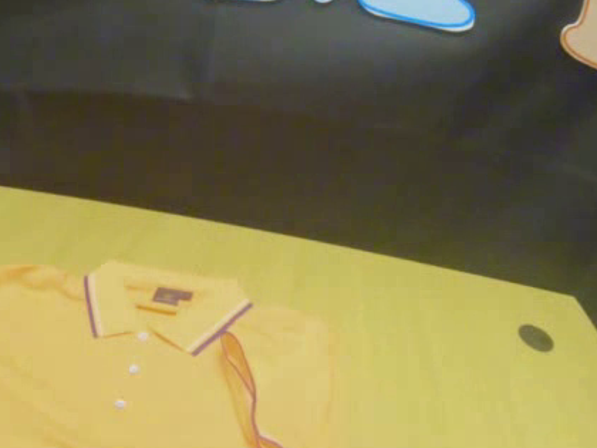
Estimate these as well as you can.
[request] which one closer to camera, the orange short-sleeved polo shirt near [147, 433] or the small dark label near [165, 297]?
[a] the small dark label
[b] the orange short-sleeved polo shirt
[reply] [b] the orange short-sleeved polo shirt
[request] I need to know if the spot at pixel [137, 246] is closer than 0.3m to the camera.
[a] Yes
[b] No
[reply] [b] No
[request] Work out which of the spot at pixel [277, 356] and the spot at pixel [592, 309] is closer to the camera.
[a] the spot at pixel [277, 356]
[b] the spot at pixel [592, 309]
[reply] [a] the spot at pixel [277, 356]
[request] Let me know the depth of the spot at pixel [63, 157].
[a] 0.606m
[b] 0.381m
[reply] [a] 0.606m
